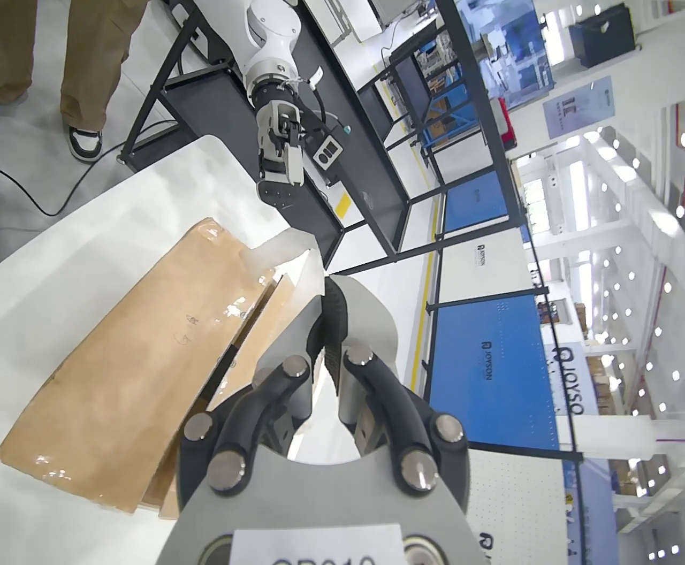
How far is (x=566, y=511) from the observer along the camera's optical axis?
4.521 feet

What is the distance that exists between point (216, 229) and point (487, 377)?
247.0 centimetres

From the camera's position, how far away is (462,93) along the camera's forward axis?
8.702 ft

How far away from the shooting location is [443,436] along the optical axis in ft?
0.214

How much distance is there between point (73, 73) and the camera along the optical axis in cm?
58.8

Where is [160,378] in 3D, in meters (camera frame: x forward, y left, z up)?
(0.261, 0.171, -0.096)

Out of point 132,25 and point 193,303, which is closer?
point 193,303

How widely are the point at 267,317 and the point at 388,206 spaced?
2.101 ft

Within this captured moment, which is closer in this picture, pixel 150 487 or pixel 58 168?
pixel 150 487

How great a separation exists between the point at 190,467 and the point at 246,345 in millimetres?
283

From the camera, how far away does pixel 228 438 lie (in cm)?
6.4

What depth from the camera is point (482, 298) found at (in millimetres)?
2579

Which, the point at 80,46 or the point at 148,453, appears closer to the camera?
the point at 148,453

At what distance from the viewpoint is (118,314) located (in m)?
0.253

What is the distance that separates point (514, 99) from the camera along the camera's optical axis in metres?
2.571

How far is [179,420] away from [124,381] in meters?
0.066

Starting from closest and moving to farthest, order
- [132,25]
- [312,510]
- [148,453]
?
[312,510] < [148,453] < [132,25]

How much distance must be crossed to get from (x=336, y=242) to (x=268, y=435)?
1.049m

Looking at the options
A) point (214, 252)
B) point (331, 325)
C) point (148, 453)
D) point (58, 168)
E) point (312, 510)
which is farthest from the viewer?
point (58, 168)

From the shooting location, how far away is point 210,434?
70 mm

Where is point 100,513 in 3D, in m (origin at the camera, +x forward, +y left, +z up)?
(0.320, 0.305, -0.305)

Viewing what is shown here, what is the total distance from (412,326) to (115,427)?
2497 mm

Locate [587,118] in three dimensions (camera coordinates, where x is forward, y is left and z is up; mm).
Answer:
(2497, -2784, 1785)
